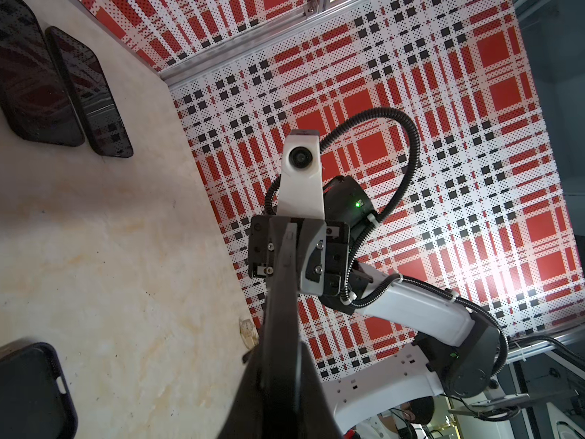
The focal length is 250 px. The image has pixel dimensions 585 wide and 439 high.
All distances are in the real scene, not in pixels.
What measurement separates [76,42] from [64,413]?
1.299 feet

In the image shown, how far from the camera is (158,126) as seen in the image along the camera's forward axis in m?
0.497

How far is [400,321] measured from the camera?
37.9 cm

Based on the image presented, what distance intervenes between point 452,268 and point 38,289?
2.867ft

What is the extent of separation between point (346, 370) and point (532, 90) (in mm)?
901

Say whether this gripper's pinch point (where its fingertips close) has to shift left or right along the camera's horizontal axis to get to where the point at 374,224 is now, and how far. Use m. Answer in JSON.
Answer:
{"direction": "right", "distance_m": 0.111}

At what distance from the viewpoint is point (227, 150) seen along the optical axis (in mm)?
703

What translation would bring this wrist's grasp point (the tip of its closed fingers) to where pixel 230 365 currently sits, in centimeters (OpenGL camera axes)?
(-11.4, -21.4, -38.0)

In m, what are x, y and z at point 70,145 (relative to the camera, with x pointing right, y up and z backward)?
(-0.244, 0.076, -0.255)

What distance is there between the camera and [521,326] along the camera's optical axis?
77.0 cm

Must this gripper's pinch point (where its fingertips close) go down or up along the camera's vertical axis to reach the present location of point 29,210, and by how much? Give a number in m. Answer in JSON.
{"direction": "up", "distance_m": 0.057}

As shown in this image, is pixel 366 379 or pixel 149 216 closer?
pixel 149 216

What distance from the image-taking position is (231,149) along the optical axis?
703 mm

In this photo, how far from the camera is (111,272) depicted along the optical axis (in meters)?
0.264

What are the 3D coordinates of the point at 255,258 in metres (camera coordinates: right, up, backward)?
(-0.039, -0.038, -0.259)

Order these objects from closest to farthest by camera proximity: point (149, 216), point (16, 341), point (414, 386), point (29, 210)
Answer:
point (16, 341)
point (29, 210)
point (149, 216)
point (414, 386)

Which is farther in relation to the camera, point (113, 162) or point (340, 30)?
point (340, 30)

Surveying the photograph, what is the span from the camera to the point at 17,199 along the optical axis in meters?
0.193

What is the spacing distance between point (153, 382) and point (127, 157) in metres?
0.282

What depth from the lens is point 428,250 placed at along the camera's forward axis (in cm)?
74.0

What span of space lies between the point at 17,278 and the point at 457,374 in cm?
53.4

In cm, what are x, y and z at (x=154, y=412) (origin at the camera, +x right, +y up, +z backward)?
(-15.2, -19.6, -26.3)

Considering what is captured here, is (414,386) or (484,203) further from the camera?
(484,203)

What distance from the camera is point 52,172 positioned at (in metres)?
0.231

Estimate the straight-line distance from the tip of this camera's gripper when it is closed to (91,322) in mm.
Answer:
229

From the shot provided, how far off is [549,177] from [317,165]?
0.844 m

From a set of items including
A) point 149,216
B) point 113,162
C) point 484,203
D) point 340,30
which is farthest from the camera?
point 484,203
